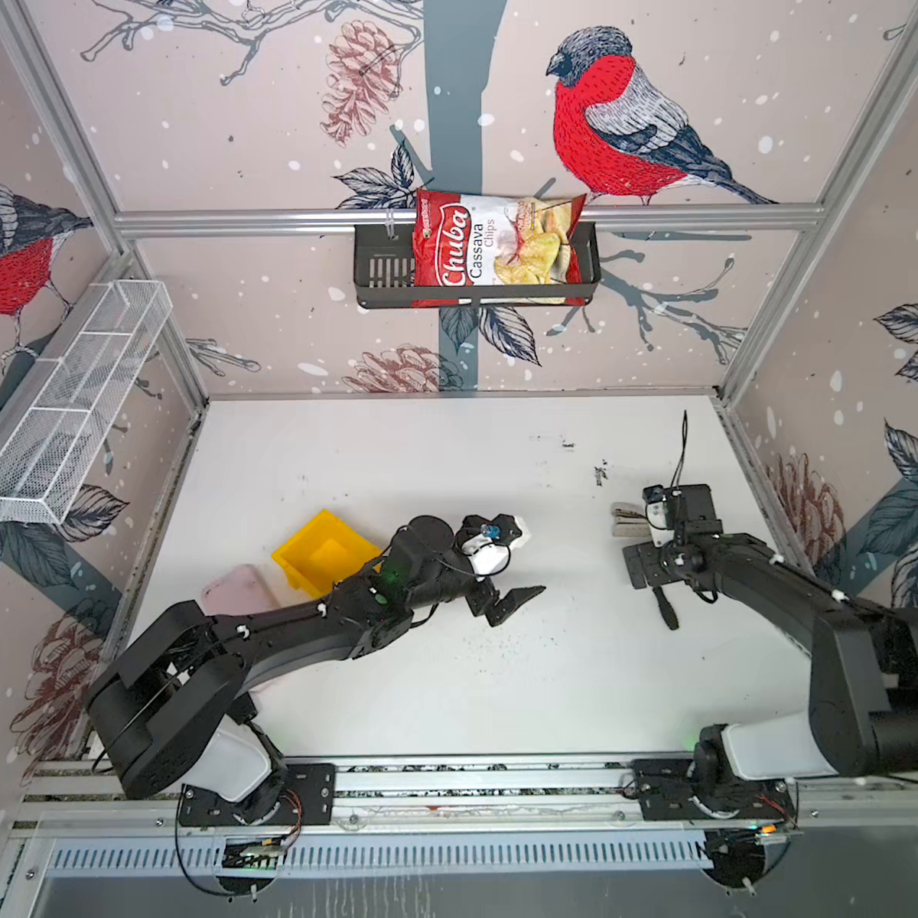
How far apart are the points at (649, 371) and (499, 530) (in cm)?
72.8
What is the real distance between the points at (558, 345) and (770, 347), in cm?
42.4
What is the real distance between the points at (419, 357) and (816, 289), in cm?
76.8
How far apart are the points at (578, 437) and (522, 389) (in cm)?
18.1
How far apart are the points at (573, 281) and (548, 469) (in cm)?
37.3
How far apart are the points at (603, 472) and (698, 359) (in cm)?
36.3
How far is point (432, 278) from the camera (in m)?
0.906
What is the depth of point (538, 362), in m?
1.232
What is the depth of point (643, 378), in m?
1.249
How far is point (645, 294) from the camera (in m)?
1.096
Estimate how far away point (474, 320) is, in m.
1.147
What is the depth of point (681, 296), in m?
1.099
